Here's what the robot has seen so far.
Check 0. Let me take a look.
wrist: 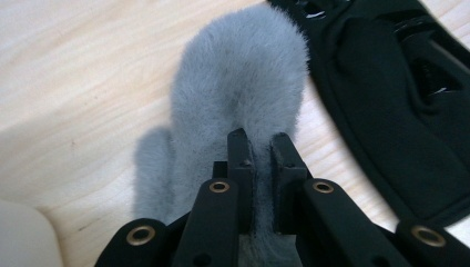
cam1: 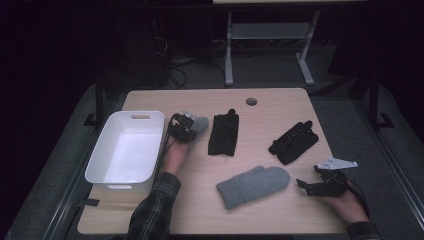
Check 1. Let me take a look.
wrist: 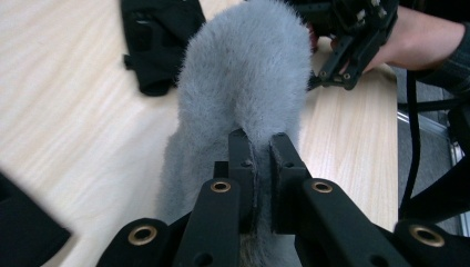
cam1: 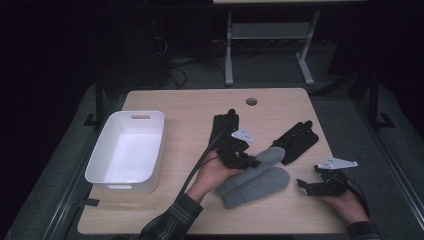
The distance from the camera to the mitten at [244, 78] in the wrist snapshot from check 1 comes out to 124 millimeters.
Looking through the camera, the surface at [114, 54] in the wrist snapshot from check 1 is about 253 millimeters away.
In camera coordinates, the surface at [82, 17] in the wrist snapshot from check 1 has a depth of 269 millimeters.
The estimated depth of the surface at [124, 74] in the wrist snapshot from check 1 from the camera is 243 millimeters.
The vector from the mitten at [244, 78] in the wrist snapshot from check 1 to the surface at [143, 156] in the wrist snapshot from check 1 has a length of 126 millimeters.
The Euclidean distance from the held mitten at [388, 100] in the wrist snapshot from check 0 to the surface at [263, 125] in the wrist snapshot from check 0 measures 80 millimeters.
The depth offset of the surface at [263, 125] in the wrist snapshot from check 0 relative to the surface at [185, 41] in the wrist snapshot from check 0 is -67 millimeters.
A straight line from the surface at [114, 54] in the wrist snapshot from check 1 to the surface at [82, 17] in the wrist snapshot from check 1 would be 67 millimeters long.
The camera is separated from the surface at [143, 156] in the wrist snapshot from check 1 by 206 millimeters.
